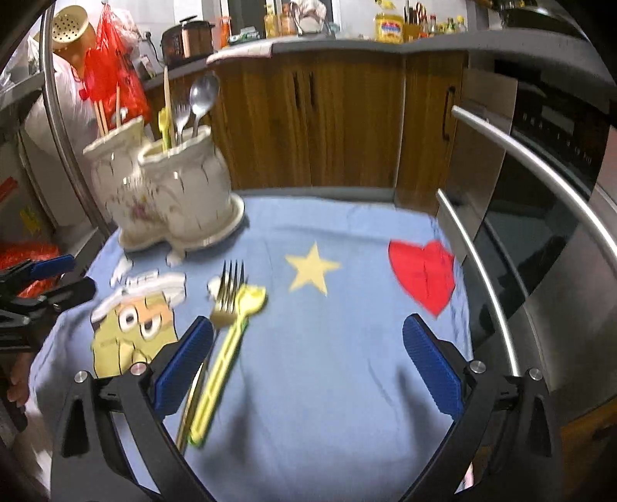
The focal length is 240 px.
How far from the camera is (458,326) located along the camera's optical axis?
6.17 inches

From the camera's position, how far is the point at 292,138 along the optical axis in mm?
963

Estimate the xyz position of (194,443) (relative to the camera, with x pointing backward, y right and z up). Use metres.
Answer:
(-0.107, -0.074, -0.127)

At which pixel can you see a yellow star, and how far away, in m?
(312,270), 0.214 m

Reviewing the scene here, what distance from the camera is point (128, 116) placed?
62.4 centimetres

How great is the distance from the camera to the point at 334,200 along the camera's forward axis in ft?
3.894

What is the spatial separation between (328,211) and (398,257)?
0.328 ft

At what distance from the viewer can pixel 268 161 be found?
1.059 metres

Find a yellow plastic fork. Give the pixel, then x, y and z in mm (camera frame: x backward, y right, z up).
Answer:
[228, 355], at (-155, -57, -75)

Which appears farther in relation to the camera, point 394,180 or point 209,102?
point 394,180

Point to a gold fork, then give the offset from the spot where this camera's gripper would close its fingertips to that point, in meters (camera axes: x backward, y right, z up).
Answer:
[228, 294], offset (-0.071, -0.070, 0.001)

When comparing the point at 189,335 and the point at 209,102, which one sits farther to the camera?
the point at 209,102

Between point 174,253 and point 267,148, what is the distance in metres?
0.898

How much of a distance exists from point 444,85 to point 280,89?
2.124ft

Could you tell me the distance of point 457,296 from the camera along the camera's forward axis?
0.176 m

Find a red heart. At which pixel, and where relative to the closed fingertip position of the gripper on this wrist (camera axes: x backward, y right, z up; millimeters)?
(424,274), offset (-68, 107, 17)

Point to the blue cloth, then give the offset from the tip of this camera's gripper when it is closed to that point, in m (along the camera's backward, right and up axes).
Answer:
(347, 386), offset (-0.010, 0.027, -0.053)

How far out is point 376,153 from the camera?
971mm

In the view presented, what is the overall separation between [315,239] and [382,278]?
0.255 ft

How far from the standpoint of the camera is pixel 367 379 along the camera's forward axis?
141 mm

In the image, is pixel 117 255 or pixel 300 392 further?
pixel 117 255

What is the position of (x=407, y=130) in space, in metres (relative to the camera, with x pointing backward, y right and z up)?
(-0.793, 0.407, 0.489)
